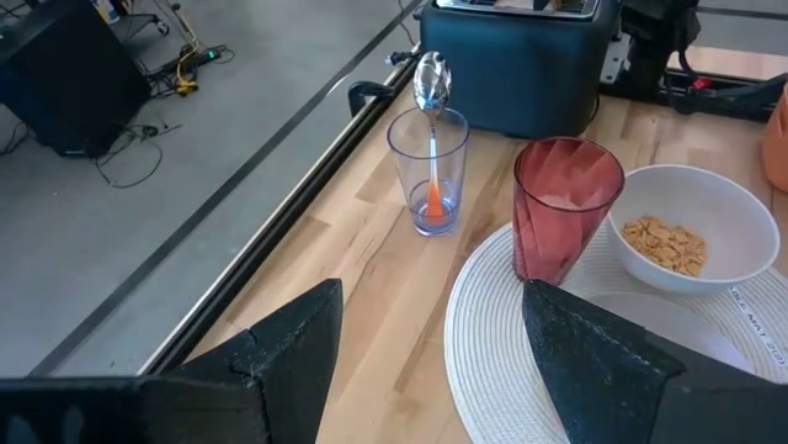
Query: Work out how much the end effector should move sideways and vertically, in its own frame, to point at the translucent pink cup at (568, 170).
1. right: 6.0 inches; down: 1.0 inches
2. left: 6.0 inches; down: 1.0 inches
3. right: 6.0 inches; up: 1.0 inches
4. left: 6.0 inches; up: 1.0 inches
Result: 1.
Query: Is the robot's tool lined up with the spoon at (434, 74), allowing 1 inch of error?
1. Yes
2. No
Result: 2.
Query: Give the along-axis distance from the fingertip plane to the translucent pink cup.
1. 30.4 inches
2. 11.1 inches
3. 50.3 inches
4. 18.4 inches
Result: 2.
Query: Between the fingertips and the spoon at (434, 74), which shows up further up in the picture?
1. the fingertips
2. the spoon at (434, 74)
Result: 2.
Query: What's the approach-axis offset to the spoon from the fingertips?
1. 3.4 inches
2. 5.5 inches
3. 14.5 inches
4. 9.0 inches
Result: 3.
